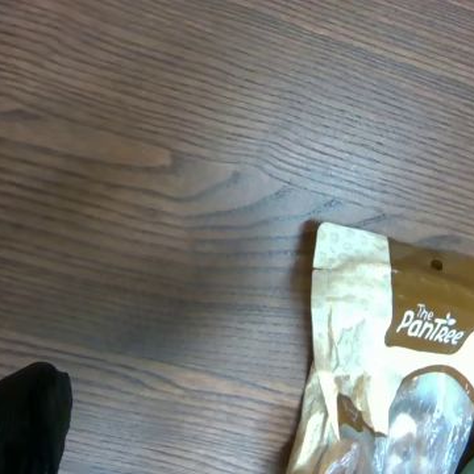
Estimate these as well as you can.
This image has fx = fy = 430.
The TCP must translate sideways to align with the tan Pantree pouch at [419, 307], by 82 millimetres to the right.
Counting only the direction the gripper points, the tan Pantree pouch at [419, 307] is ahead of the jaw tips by 124 millimetres.
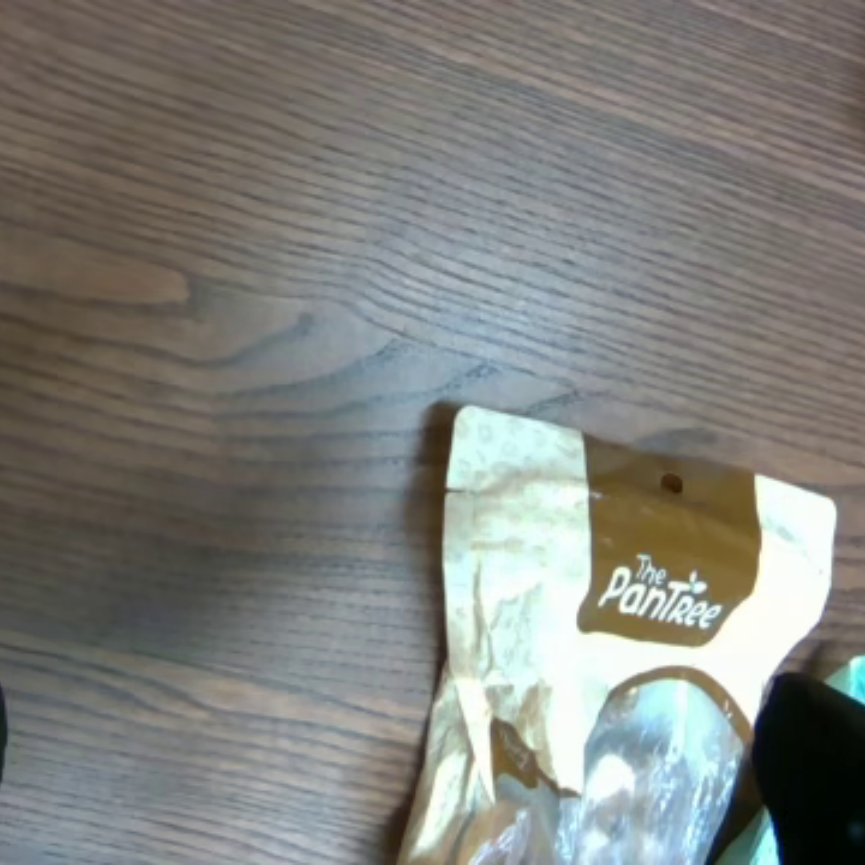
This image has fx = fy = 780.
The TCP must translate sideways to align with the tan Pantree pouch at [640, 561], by 82 millimetres to the right.
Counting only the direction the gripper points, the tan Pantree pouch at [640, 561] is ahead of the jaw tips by 124 millimetres.
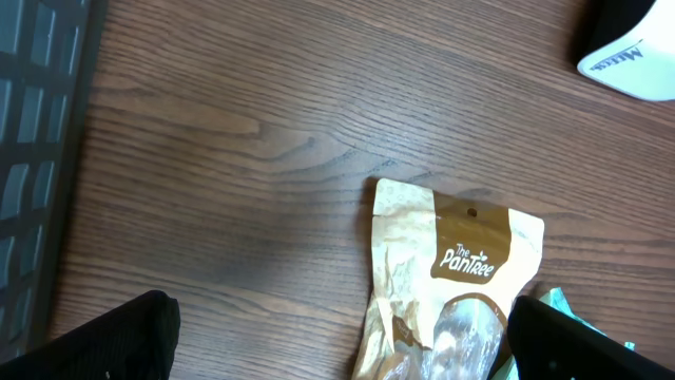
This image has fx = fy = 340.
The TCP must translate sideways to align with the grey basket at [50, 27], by 135 millimetres to the left.
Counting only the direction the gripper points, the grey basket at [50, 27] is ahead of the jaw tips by 105 millimetres.
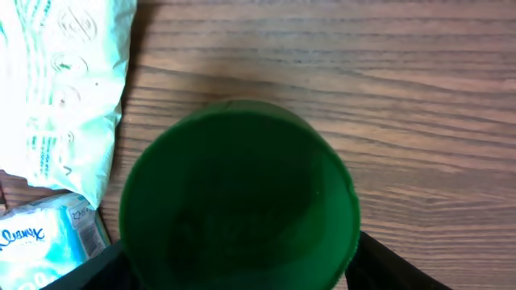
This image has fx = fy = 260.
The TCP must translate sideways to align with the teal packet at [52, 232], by 105 millimetres to the left.
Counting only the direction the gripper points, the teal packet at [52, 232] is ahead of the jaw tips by 30 millimetres.
